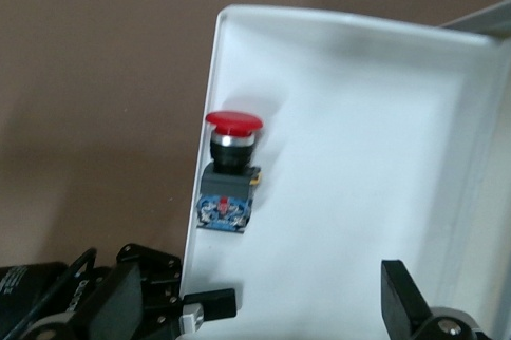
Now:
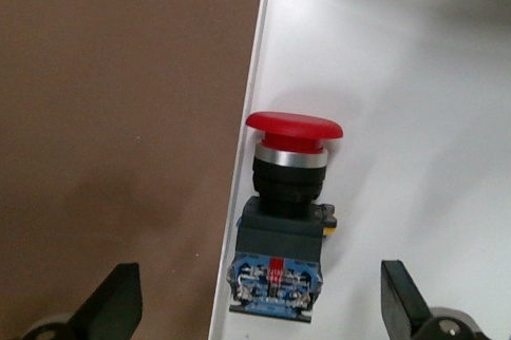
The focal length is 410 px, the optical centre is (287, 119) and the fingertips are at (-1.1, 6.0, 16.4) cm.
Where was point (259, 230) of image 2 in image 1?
[213, 182]
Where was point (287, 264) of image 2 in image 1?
[230, 200]
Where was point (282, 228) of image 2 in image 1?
[227, 180]
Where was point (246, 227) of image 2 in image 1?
[205, 180]
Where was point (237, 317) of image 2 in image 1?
[201, 231]
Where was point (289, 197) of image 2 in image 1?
[231, 163]
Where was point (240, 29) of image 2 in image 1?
[205, 30]
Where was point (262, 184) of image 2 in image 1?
[215, 155]
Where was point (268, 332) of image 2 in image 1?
[219, 239]
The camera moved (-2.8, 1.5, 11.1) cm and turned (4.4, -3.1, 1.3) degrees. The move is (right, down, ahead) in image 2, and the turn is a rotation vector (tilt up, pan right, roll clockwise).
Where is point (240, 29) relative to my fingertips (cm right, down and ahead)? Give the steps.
Same point in image 1: (205, 30)
Lens distortion: small
Corrected for the turn = (205, 30) rotated by (-4.4, 3.1, -1.3) degrees = (227, 65)
Shift in y = 65 - 29 = 36 px
Pixels from centre = 65 - 119 = -54 px
Depth = (focal length × move down - pixels from centre × move ahead) / shift = (410 × 1.5 - (-54) × 11.1) / 36 = (615 - (-599.4)) / 36 = 1214.4 / 36 = 33.7 cm
Right of the camera = (x - centre x) × depth / focal length = (240 - 287) × 33.7 / 410 = -3.9 cm
Down from the camera = (y - centre y) × depth / focal length = (29 - 119) × 33.7 / 410 = -7.4 cm
Offset = (right, down, depth) - fingertips = (-3.9, -7.4, 33.7) - (-1.1, 6.0, 16.4) = (-2.8, -13.4, 17.3) cm
If I closed now, would that point be between the fingertips? no
